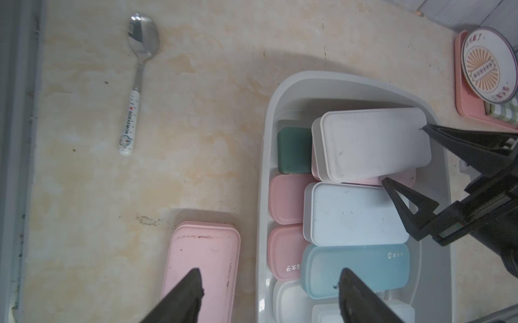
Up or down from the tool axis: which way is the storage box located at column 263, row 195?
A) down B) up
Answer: A)
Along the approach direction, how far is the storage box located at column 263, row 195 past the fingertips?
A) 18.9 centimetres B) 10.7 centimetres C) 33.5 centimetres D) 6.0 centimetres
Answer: B)
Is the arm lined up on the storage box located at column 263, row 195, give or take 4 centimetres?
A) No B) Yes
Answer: B)
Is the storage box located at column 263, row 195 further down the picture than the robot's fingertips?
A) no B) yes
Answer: A)
